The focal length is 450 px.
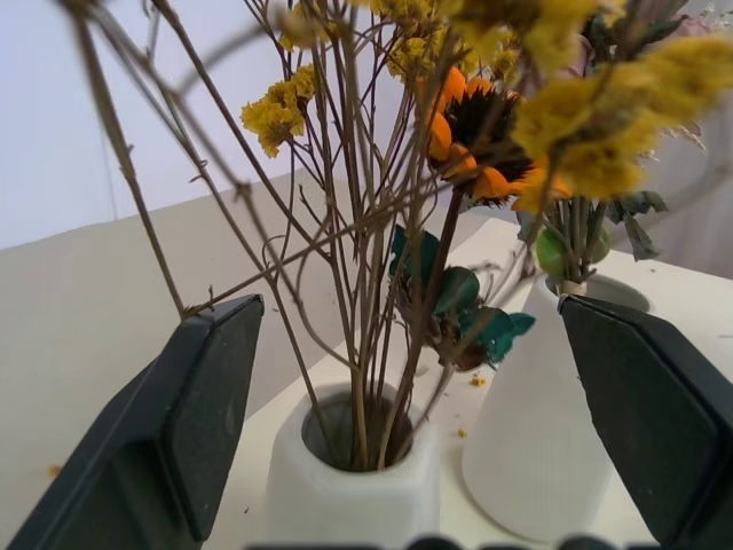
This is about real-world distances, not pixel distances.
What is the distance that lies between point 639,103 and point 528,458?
20.6 cm

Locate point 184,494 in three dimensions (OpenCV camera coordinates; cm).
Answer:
(-2.6, 3.1, 6.4)

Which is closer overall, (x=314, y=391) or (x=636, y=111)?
(x=636, y=111)

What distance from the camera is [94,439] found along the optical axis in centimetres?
5.9

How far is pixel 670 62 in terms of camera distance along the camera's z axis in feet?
0.267

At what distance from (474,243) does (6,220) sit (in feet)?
1.800

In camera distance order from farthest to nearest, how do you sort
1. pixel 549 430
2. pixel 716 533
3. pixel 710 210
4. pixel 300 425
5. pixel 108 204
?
pixel 710 210 > pixel 108 204 > pixel 549 430 > pixel 300 425 > pixel 716 533

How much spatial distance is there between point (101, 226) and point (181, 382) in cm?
59.4

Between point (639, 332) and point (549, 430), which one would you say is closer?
point (639, 332)

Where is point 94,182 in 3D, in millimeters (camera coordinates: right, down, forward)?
(-336, -116, 552)

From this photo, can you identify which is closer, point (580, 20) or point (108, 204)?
point (580, 20)

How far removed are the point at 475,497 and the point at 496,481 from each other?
0.88 inches

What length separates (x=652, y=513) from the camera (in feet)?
0.235

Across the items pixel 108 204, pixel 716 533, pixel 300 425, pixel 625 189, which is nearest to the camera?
pixel 716 533

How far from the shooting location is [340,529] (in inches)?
5.14

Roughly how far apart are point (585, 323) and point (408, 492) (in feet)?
0.242

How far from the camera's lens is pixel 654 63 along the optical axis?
7.8cm

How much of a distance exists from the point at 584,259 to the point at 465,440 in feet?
0.507

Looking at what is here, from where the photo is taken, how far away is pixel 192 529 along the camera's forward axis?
0.068 m

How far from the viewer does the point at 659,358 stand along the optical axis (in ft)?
0.231

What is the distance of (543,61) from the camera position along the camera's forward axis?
66 millimetres

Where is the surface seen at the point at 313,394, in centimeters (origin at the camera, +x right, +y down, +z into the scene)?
(-1.8, 3.9, 15.1)

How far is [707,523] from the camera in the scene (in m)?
0.063
